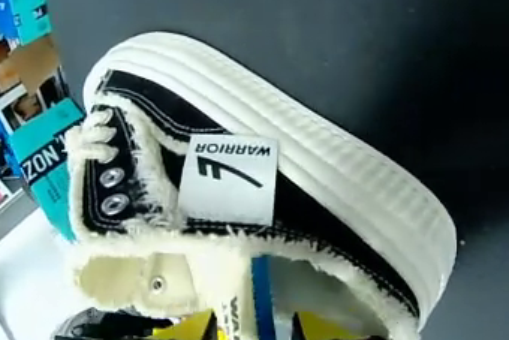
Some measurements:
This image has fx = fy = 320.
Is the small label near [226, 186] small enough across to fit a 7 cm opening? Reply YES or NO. YES
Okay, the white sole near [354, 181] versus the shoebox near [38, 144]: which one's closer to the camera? white sole
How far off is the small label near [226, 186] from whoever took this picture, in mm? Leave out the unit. 115
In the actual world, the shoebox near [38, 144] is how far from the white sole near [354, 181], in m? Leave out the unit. 0.513
